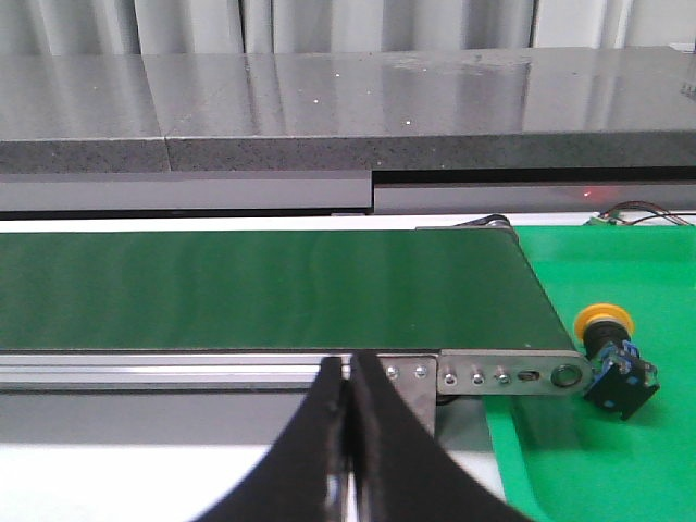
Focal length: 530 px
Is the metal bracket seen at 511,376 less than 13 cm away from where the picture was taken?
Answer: No.
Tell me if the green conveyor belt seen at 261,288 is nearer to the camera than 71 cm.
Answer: Yes.
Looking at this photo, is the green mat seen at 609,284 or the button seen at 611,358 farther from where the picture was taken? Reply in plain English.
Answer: The green mat is farther.
